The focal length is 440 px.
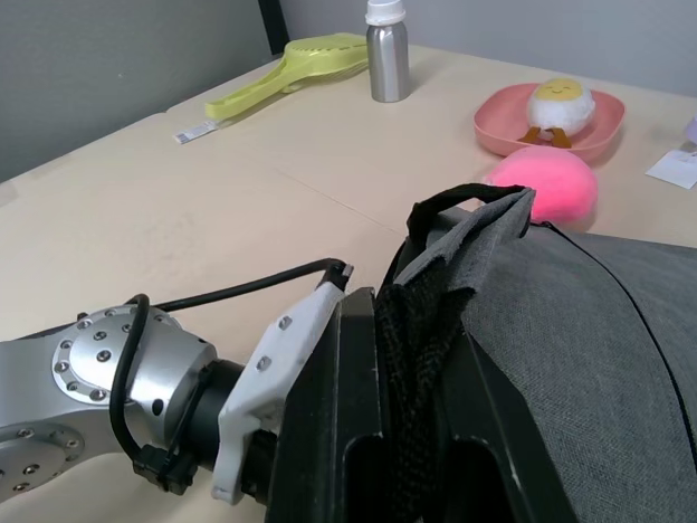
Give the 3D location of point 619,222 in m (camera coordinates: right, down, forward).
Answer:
(0.221, -0.031, 0.354)

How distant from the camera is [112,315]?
20.3cm

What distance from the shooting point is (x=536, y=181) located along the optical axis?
0.34 m

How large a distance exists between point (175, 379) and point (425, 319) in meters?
0.15

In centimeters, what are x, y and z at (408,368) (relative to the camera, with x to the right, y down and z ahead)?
(0.9, 1.6, 6.6)

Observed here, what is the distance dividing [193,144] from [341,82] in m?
0.24

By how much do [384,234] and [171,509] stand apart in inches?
9.80

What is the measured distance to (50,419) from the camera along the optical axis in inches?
6.83

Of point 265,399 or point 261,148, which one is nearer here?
point 265,399

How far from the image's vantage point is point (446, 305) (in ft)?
0.25

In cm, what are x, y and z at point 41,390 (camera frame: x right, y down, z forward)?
(-12.5, 5.3, 17.8)

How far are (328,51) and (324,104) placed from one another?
0.295 feet

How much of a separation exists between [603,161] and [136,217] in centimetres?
47.4

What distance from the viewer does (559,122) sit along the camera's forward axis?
434 mm

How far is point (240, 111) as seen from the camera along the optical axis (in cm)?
61.5

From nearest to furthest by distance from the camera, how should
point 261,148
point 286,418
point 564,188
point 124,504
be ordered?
point 286,418 → point 124,504 → point 564,188 → point 261,148

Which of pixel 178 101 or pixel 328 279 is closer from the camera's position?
pixel 328 279

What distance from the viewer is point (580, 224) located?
1.174 ft

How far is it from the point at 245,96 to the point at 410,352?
2.021ft

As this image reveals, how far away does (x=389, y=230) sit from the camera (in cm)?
38.2

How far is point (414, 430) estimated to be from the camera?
61 millimetres

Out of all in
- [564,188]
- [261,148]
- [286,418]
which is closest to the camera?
[286,418]

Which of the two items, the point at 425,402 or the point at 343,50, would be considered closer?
the point at 425,402
